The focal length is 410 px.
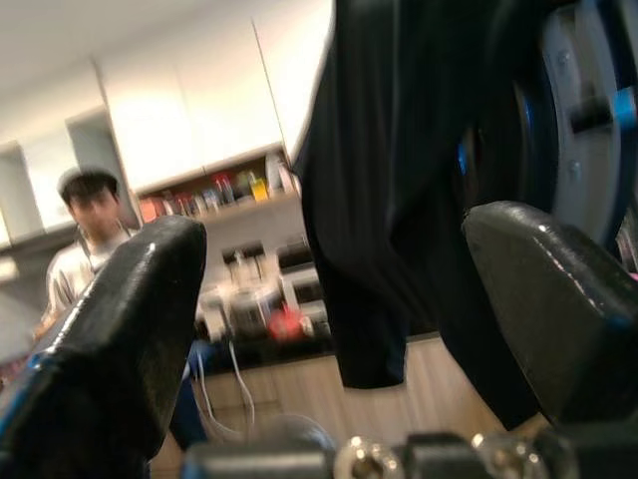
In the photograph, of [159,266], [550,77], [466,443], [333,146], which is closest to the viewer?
[466,443]

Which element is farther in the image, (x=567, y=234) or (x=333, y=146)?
(x=333, y=146)

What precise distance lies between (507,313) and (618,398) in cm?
2.5

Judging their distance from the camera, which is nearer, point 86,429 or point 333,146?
point 86,429

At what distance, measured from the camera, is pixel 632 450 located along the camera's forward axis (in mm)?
46

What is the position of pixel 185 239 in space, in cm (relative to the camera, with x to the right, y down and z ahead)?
(-2.7, 0.1, 8.1)

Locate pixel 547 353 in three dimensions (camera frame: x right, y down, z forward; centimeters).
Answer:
(4.1, 2.1, 7.1)

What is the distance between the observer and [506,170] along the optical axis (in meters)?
0.32

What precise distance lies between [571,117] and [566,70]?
0.108 ft

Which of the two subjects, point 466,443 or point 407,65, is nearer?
point 466,443

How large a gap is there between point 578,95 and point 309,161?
12.03 inches

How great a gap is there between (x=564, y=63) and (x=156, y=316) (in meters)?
0.32

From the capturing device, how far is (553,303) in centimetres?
6.8

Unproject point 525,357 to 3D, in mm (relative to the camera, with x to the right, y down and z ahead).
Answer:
(40, 24, 77)

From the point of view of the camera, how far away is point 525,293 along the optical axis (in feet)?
0.25

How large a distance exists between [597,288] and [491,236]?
26 millimetres

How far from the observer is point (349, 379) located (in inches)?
23.43

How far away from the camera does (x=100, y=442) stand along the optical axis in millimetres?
62

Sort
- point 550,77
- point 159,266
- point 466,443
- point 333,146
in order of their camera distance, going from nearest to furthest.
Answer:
point 466,443, point 159,266, point 550,77, point 333,146

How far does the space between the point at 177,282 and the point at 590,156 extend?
309mm

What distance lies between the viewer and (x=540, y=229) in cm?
7.4

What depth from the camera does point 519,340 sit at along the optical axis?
3.09 inches

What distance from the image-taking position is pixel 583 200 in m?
0.29
